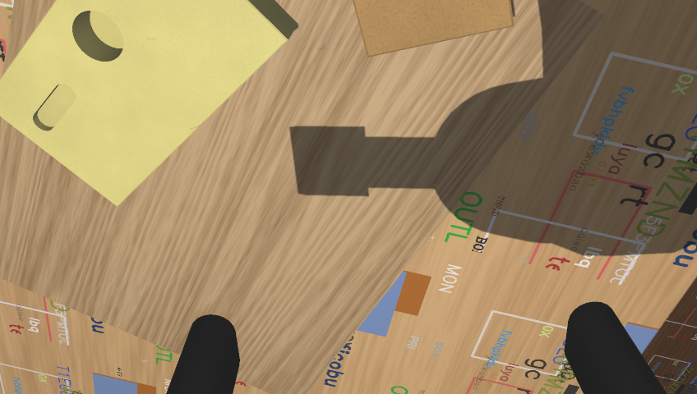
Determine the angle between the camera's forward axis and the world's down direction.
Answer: 35°.
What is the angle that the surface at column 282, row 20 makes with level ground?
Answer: 90°.
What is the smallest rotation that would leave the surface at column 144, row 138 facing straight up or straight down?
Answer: 0°.
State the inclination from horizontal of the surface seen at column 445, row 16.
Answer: 0°.
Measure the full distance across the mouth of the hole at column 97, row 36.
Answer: 0.02 meters.
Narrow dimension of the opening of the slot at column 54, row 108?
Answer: 0.01 meters.
